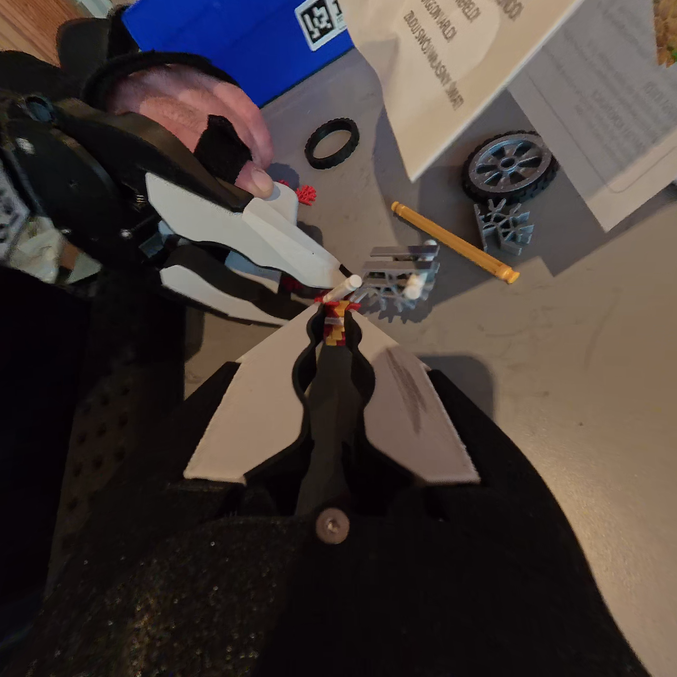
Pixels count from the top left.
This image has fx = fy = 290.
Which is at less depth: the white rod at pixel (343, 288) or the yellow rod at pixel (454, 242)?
The white rod

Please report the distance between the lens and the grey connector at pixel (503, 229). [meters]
0.148 metres

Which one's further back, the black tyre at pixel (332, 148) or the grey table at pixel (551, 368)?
The black tyre

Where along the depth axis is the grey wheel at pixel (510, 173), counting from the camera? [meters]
0.158 metres

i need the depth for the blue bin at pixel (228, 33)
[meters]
0.240 metres

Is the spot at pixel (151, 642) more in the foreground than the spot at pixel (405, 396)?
Yes

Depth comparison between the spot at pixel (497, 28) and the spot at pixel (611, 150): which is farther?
The spot at pixel (611, 150)

